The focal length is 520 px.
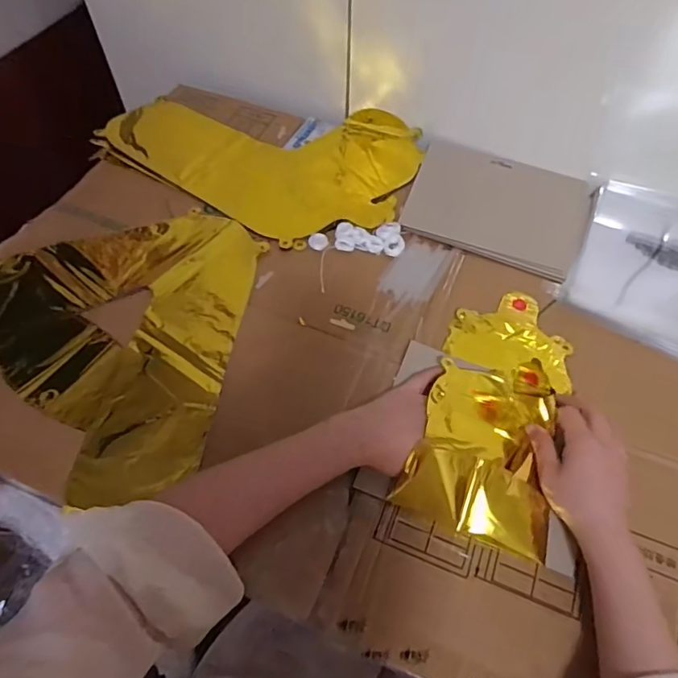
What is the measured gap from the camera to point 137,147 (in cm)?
70.6

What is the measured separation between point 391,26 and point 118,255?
41.5 centimetres

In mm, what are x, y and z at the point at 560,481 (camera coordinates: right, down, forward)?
(184, 118, 435)

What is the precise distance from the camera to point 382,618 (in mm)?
417

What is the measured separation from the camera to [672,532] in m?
0.449

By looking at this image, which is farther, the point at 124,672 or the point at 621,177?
the point at 621,177

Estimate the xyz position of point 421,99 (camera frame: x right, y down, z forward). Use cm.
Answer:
(10.5, -30.4, 66.3)

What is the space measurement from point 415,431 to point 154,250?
0.364m

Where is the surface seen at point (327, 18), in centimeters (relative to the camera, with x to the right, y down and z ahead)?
(-1.5, -39.8, 65.0)

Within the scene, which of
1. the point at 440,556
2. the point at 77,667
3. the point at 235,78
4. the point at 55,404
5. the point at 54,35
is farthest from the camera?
the point at 54,35

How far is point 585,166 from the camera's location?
661 millimetres

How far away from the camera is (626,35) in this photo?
55.6cm

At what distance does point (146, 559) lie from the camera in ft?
1.161

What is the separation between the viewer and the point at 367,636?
0.410 m

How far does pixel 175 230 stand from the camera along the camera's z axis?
617 mm

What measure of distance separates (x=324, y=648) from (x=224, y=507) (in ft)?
0.742

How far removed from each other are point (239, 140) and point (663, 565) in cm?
65.7

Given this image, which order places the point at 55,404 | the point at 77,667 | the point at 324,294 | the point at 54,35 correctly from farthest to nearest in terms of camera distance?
the point at 54,35, the point at 324,294, the point at 55,404, the point at 77,667

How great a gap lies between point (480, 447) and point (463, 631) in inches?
5.74

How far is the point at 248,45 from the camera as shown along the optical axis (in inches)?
29.59

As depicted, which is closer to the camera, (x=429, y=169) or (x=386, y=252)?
(x=386, y=252)

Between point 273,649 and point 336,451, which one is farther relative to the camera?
point 273,649

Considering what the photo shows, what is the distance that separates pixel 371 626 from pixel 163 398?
27.4 cm
